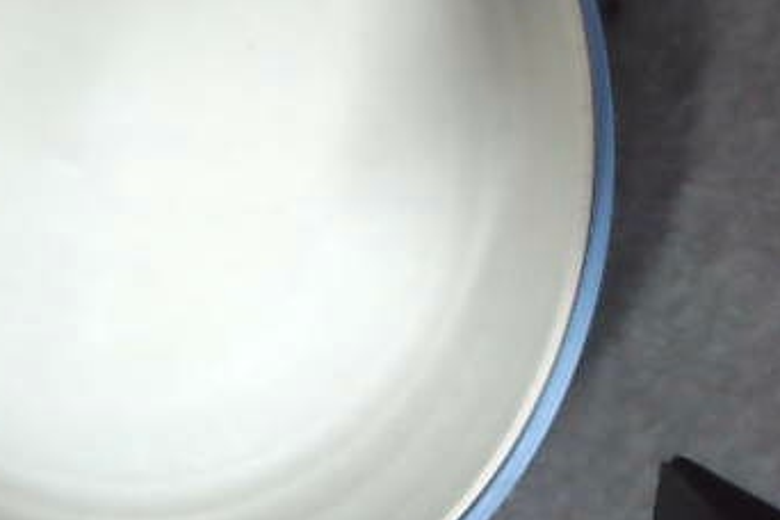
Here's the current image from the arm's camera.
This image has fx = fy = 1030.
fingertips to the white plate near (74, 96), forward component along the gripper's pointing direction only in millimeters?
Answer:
Approx. 104 millimeters.
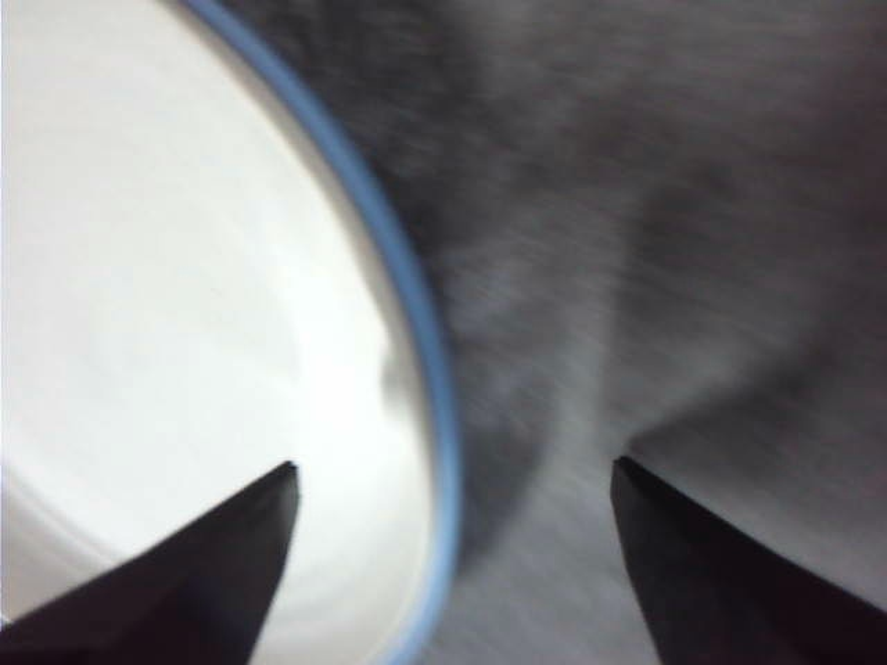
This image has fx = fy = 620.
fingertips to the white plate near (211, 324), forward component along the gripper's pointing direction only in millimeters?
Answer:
Approx. 32 millimeters.
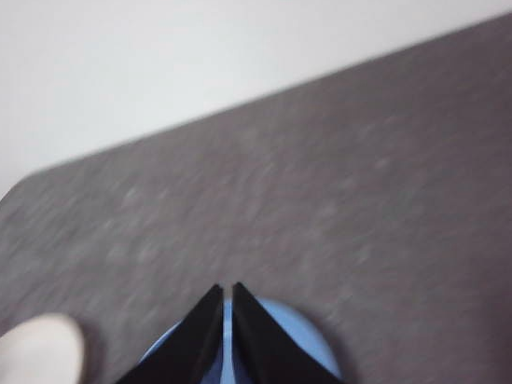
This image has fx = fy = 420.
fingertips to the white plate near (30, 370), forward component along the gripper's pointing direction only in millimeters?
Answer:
Approx. 271 millimeters.
